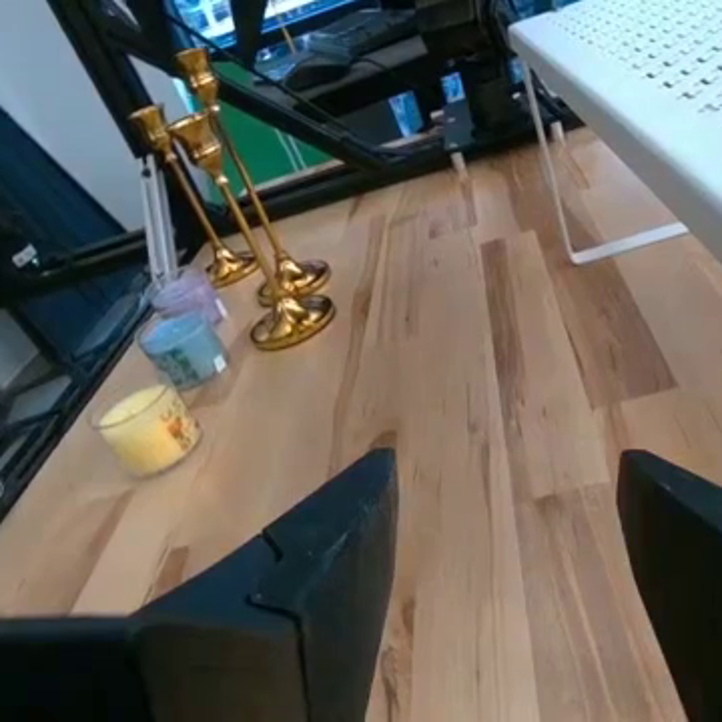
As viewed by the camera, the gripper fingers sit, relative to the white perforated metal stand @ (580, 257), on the left.
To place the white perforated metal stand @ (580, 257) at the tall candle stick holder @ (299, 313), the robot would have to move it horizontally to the left in the image.
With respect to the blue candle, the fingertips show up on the right side of the frame.
